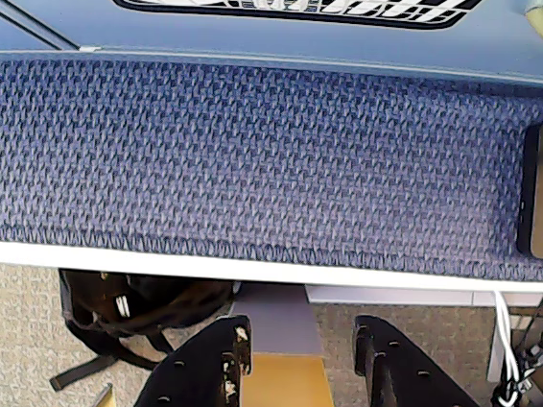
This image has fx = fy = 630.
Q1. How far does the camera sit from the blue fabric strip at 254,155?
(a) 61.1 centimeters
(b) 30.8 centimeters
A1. (b) 30.8 centimeters

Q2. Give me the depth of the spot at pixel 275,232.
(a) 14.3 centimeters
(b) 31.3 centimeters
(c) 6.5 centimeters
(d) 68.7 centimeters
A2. (b) 31.3 centimeters

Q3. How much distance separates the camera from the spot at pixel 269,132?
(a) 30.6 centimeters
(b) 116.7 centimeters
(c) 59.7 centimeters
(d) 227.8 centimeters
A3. (a) 30.6 centimeters

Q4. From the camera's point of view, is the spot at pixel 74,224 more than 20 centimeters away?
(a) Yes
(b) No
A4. (a) Yes

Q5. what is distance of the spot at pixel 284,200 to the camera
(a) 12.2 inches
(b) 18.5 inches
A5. (a) 12.2 inches

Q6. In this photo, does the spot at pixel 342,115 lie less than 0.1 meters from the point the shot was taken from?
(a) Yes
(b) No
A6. (b) No

